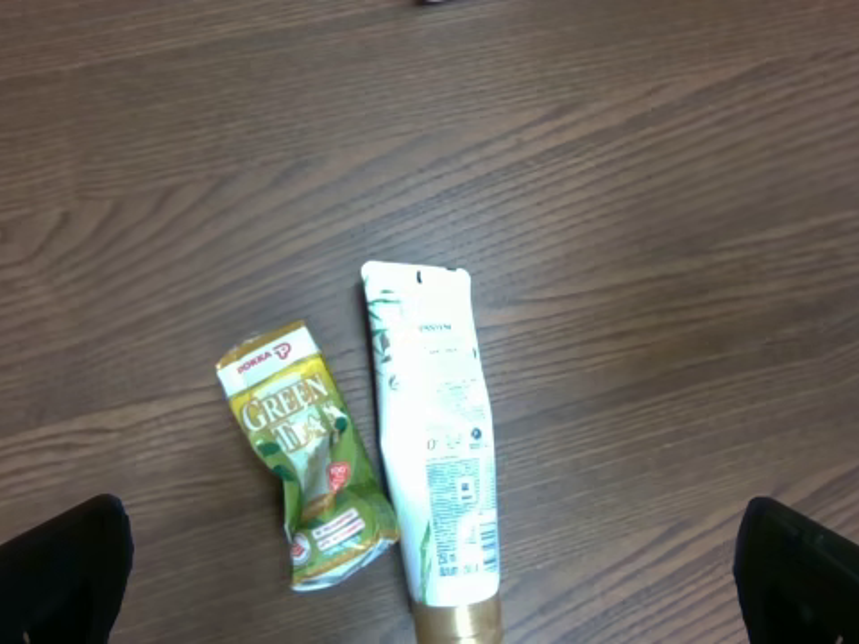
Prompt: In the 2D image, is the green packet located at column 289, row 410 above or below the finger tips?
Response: above

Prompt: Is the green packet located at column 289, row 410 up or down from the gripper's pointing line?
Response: down

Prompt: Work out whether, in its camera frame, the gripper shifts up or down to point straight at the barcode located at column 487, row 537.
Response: down

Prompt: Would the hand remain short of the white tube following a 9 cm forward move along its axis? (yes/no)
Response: yes

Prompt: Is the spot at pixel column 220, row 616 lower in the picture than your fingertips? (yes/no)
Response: yes

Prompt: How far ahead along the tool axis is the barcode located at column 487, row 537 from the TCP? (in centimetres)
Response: 16 cm

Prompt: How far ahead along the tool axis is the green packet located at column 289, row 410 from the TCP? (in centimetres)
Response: 18 cm

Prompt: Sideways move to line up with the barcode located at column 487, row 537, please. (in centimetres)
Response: right by 3 cm

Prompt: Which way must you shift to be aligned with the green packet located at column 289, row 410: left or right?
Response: left

